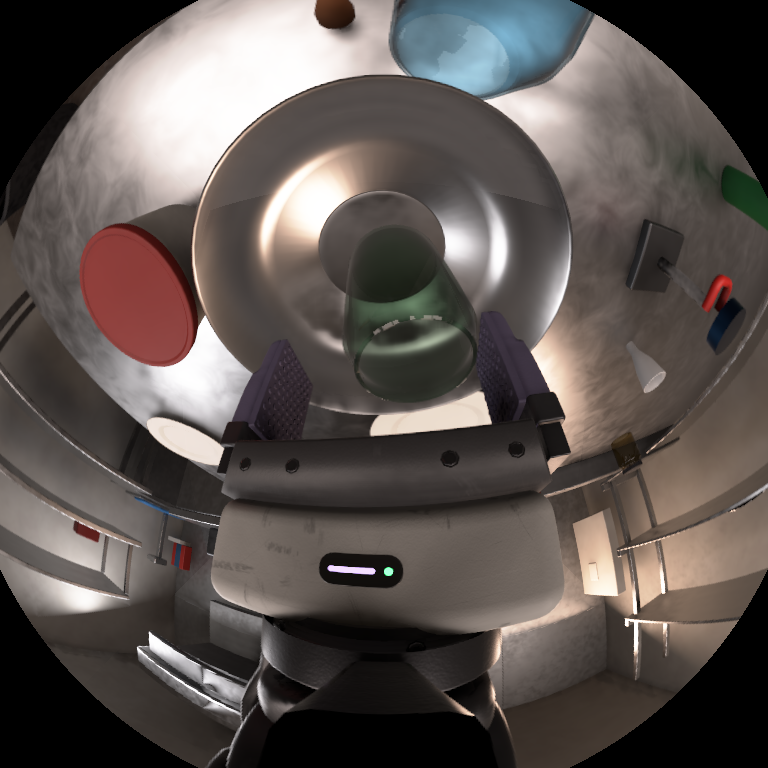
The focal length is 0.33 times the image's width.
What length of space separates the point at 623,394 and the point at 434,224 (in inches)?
23.14

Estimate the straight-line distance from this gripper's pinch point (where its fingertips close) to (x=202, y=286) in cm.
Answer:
13.2

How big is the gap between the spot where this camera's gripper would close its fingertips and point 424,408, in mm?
127

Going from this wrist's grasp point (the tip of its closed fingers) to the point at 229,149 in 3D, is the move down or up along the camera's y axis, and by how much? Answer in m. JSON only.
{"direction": "up", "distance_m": 0.099}

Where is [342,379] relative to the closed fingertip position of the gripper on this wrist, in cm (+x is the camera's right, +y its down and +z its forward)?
(-4.2, 1.2, 12.3)

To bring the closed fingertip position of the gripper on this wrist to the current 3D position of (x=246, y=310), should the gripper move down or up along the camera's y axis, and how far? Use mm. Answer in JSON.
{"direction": "up", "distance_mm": 45}

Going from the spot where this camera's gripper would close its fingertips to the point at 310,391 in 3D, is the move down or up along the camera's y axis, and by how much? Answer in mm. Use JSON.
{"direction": "down", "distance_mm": 21}

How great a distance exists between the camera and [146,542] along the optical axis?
5.181 ft

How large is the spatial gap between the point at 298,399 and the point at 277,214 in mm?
146

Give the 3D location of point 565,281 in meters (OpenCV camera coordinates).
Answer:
(0.126, -0.071, 0.137)

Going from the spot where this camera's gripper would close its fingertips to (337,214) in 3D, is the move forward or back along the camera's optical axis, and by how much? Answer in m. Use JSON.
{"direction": "forward", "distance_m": 0.046}

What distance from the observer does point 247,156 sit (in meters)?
0.09

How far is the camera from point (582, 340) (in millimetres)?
295

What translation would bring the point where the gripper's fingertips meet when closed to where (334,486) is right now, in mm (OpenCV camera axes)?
(-14, 42, -69)

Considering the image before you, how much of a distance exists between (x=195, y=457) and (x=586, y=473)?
1.28 m

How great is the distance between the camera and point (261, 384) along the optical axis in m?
0.10

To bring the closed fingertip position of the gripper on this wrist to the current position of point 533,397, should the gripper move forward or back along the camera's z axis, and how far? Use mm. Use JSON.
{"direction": "back", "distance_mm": 57}

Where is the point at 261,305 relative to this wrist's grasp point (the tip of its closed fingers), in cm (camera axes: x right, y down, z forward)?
(-10.8, -5.2, 7.0)

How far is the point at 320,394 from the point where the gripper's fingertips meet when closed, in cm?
12.7

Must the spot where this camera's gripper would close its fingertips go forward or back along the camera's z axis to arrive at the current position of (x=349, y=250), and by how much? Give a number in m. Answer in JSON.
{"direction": "forward", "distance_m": 0.073}
